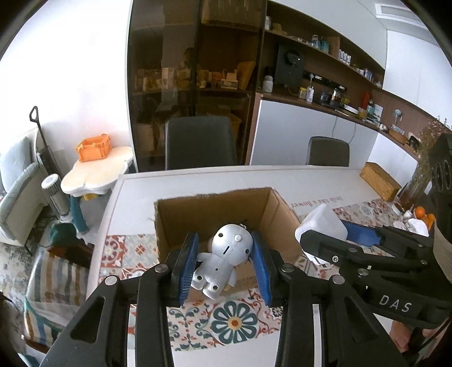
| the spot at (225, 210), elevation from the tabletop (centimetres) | 10.7 |
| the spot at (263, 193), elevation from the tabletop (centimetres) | 14.2 |
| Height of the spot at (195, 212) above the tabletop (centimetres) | 11.4 |
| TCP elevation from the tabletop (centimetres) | 24.5 |
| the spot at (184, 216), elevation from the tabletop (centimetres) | 10.9 |
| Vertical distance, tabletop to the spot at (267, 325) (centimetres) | 0.0 |
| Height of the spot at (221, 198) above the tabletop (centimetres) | 14.2 |
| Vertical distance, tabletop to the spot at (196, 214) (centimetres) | 10.9 |
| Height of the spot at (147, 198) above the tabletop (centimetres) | 0.0 |
